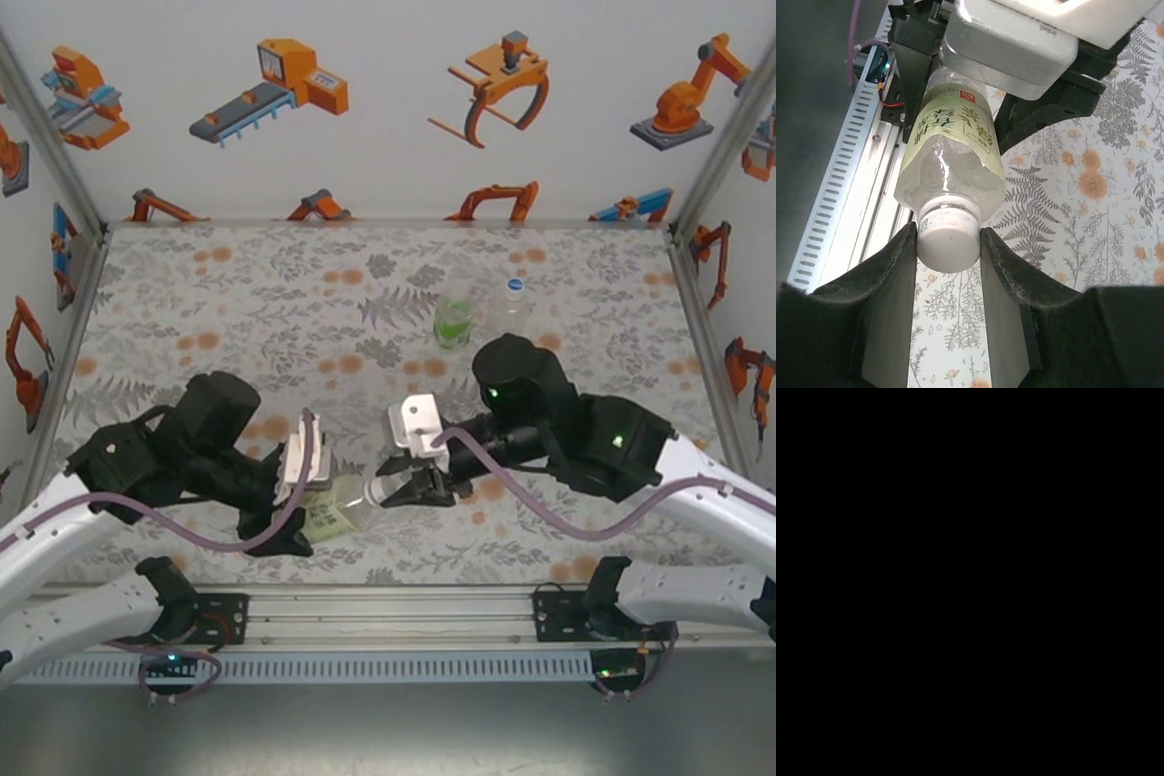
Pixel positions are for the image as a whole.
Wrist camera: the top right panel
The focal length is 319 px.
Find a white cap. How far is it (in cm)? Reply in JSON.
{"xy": [948, 230], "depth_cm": 13.6}
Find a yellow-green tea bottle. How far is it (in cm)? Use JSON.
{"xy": [950, 133], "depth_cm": 17.1}
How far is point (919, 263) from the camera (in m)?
0.425
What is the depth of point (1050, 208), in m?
0.469
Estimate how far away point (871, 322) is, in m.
0.064
